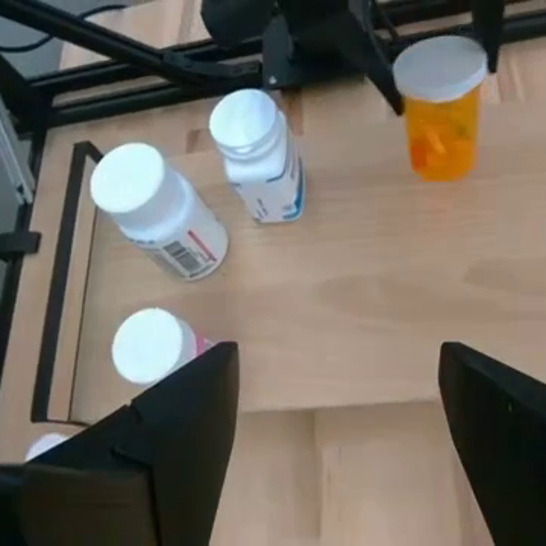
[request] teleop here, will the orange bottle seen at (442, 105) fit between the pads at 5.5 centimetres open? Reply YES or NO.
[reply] YES
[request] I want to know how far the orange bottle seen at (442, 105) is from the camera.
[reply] 24.2 centimetres
